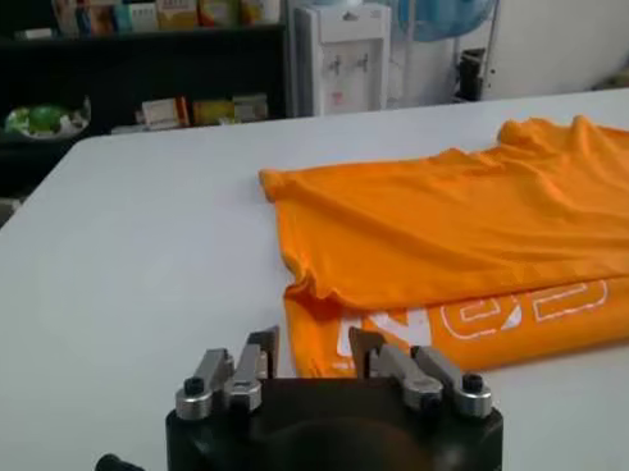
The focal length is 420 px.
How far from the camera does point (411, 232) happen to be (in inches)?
14.78

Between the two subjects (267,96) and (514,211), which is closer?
(514,211)

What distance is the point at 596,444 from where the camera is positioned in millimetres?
218

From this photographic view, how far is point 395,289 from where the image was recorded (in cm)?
31.5

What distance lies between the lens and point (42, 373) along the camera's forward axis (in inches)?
10.18

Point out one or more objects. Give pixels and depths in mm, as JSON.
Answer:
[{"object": "lettered hem", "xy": [488, 314], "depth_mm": 294}]

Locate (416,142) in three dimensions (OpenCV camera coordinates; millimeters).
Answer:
(137, -125, 577)

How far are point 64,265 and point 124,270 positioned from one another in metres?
0.059

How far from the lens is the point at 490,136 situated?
0.590 metres

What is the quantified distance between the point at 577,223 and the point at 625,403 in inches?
7.89

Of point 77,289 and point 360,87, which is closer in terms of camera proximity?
point 77,289

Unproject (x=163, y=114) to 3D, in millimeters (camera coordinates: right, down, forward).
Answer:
(-623, -497, 1717)

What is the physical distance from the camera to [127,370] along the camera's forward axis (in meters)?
0.259

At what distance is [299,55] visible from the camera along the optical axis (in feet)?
5.410

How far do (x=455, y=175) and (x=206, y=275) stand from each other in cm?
30.0

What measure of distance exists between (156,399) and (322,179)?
0.307 metres

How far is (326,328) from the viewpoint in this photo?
28.7cm
